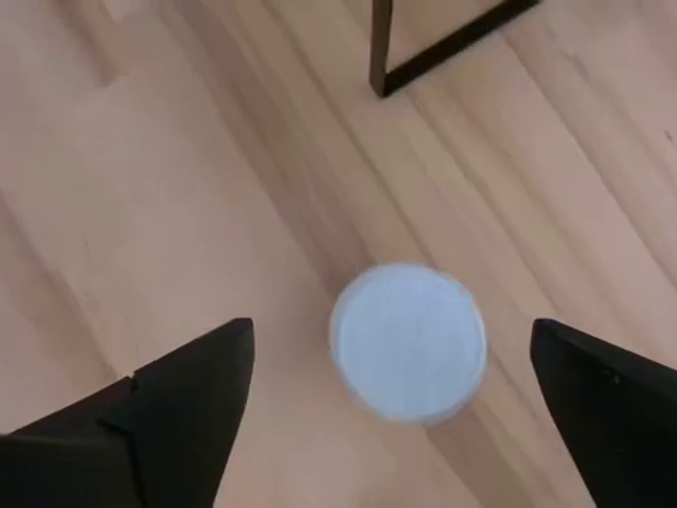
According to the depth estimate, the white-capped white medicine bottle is 128 mm from the camera.
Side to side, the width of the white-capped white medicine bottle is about 44 mm.
